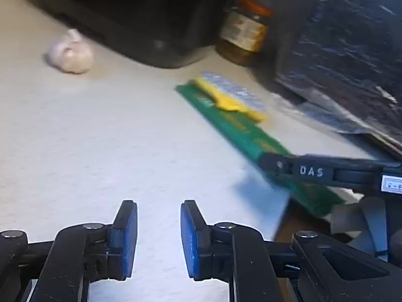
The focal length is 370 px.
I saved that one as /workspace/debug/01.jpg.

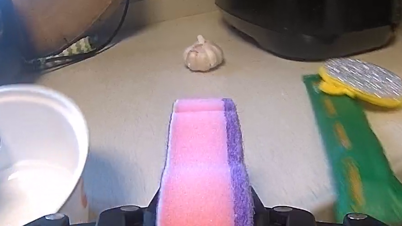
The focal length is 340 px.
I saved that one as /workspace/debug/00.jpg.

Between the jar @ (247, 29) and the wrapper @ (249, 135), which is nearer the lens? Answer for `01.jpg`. The wrapper.
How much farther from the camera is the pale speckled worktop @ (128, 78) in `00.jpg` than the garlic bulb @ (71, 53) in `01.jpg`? 7.1 cm.
